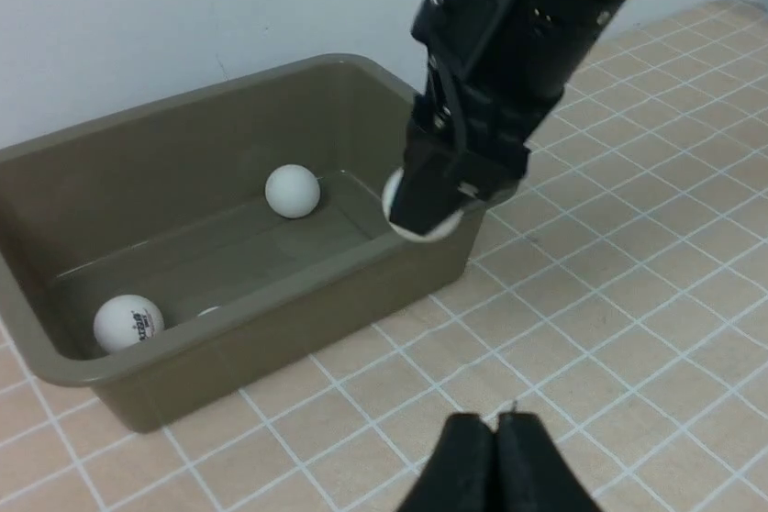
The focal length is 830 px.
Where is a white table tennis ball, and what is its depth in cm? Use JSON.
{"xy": [294, 187], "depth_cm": 62.3}
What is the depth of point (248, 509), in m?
0.452
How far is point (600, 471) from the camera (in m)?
0.482
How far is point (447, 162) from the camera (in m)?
0.336
